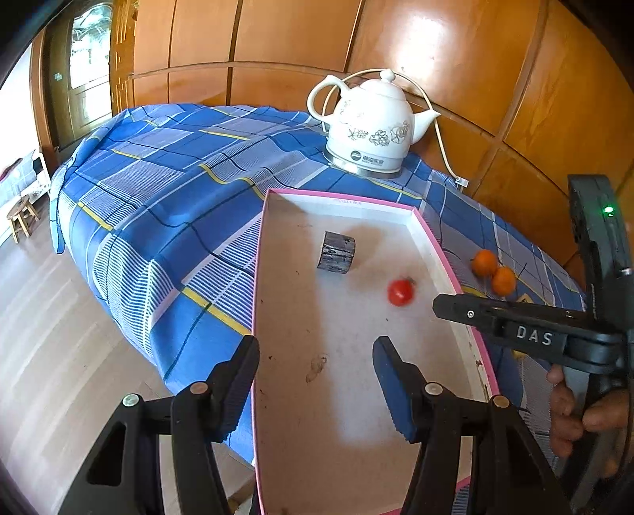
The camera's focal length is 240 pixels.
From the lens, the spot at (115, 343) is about 60 cm away.
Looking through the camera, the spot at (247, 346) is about 10 cm away.
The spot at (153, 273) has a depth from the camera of 18 cm.
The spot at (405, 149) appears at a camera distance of 36 cm.
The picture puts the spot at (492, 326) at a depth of 10 cm.
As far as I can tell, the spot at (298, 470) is 12 cm from the camera.
